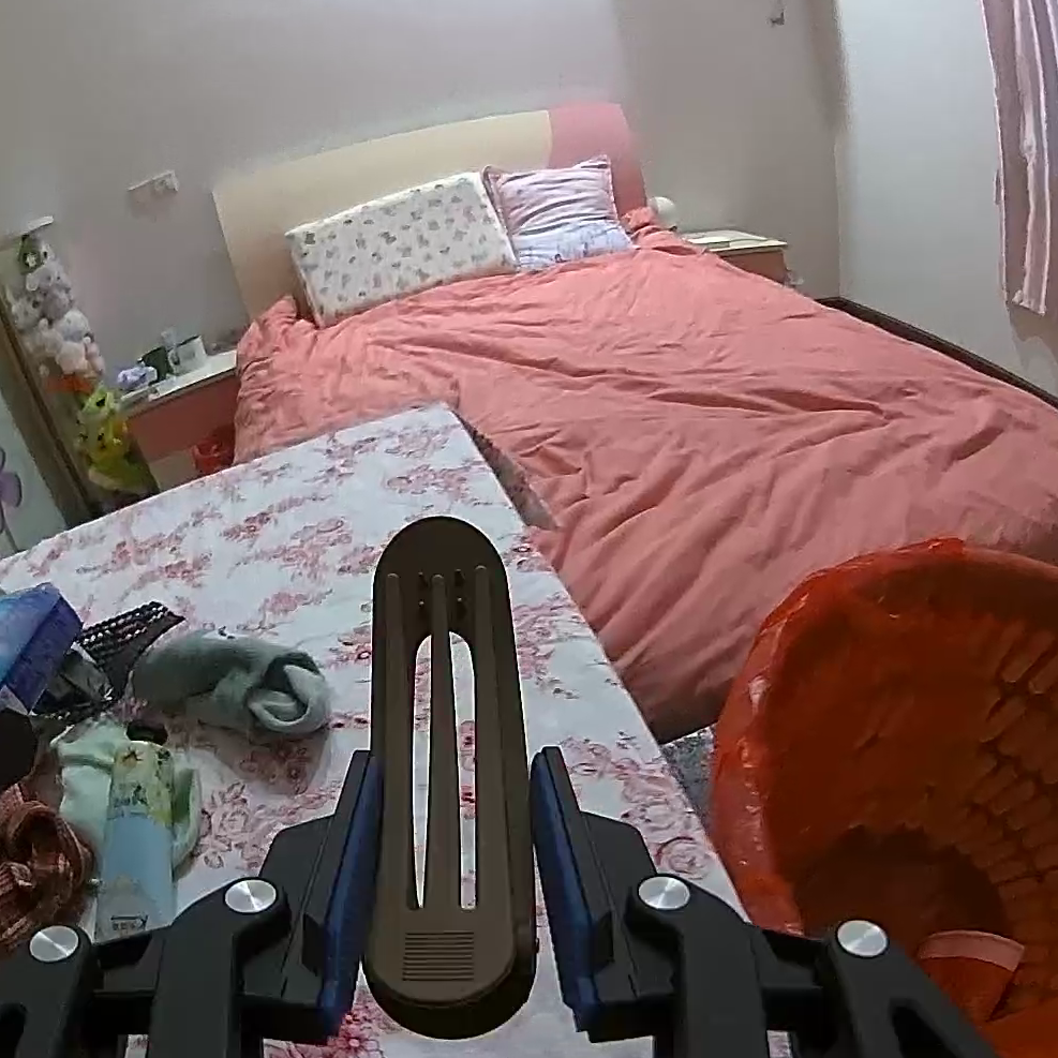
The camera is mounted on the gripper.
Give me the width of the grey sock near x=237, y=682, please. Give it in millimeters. about 38 millimeters
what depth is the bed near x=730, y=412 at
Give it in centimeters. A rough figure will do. about 96 centimeters
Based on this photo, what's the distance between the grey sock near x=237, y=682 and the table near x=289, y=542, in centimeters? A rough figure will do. about 15 centimeters
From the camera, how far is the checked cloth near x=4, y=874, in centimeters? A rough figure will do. about 19 centimeters
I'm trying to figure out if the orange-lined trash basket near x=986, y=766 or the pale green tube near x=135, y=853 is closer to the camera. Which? the pale green tube
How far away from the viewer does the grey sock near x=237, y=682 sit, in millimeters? about 255 millimeters
